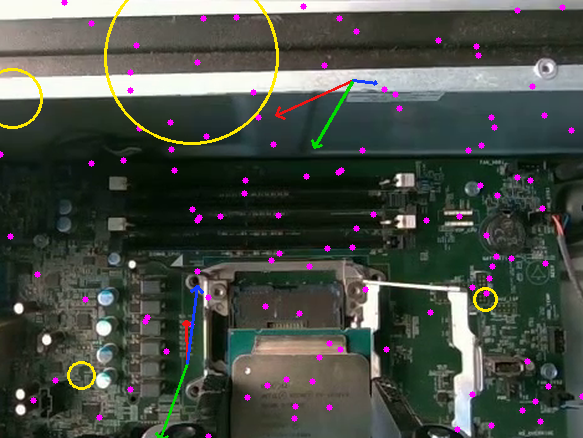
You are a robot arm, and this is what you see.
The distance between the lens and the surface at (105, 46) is 10.9 centimetres.
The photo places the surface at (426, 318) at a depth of 25.8 centimetres.
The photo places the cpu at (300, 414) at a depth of 14.7 centimetres.
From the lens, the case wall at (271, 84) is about 11.1 centimetres away.
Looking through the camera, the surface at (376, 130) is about 20.5 centimetres away.
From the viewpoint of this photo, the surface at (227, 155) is 25.7 centimetres away.
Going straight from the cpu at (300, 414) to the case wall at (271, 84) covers 9.5 centimetres.
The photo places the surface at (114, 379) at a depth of 25.0 centimetres.
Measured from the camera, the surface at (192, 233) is 25.5 centimetres away.
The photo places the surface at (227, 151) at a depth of 25.0 centimetres.
